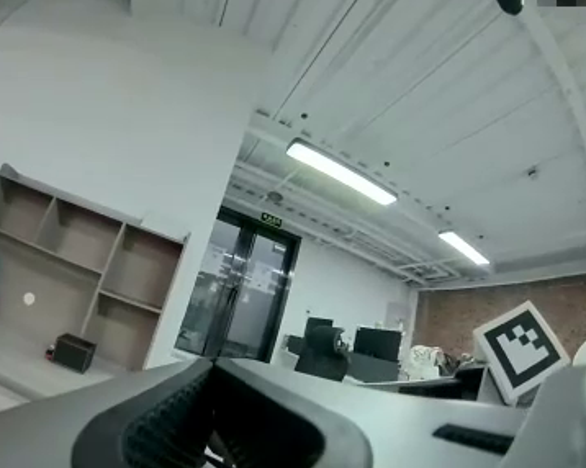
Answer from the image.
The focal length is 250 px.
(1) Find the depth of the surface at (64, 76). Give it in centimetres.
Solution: ~80.8 centimetres.
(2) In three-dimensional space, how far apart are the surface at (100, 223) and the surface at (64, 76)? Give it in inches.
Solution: ~35.9 inches.
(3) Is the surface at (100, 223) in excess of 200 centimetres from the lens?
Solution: No.
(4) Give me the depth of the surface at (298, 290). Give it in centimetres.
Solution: ~413.6 centimetres.
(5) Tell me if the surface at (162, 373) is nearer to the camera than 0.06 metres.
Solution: No.
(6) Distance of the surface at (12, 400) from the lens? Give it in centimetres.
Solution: ~27.0 centimetres.
